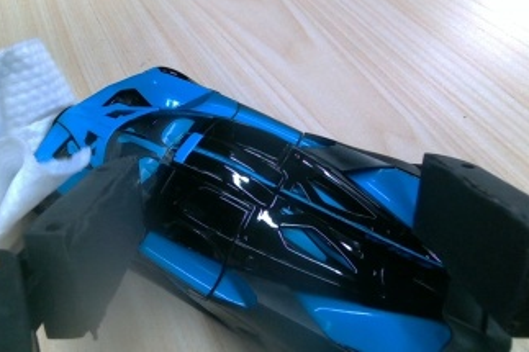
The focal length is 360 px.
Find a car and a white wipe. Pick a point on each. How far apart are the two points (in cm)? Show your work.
Car: at (279, 239), depth ≈ 9.3 cm
White wipe: at (0, 123), depth ≈ 12.1 cm
Gap across the image ≈ 9.8 cm
Depth gap = 12.1 - 9.3 = 2.8 cm
Total distance = √(gap across the image² + depth gap²) = √(9.8² + 2.8²) = 10.2 cm
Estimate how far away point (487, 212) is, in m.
0.066
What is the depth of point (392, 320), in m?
0.086
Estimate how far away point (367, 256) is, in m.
0.092
